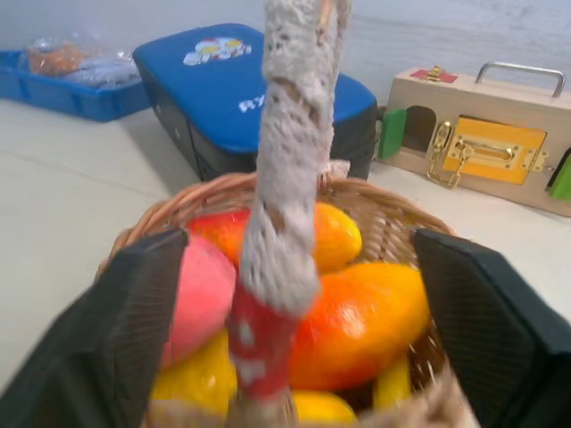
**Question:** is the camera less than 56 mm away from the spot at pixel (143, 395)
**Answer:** No.

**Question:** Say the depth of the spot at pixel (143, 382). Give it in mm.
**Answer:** 72 mm.

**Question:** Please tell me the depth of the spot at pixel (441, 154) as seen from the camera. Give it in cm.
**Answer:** 43.5 cm.

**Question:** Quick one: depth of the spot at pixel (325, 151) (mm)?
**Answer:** 108 mm.

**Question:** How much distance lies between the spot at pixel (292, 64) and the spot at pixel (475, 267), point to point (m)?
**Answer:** 0.056 m.

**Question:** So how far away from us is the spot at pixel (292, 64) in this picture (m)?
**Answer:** 0.070 m.

